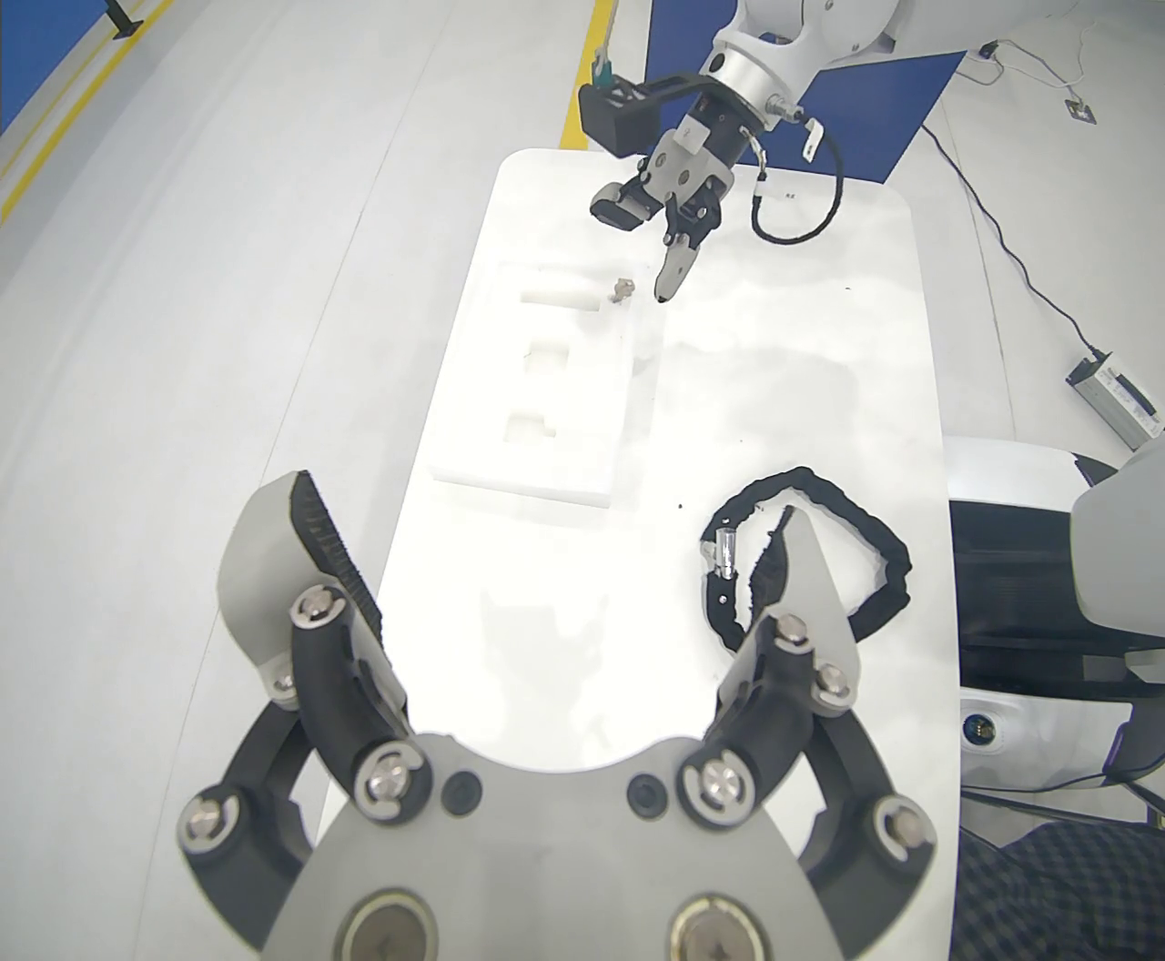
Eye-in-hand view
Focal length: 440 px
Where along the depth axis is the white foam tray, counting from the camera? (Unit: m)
0.498 m

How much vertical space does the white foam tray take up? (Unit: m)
0.042 m

